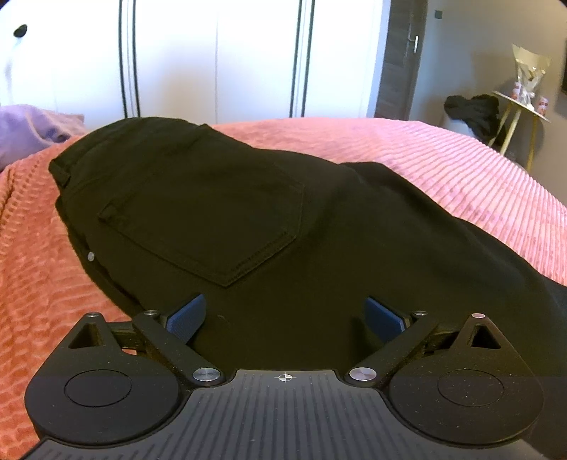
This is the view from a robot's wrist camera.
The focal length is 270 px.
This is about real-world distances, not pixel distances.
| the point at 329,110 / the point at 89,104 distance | 1.183 m. |
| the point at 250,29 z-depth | 0.902 m. |
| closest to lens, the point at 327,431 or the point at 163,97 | The point at 327,431. |
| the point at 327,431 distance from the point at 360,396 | 0.014 m. |
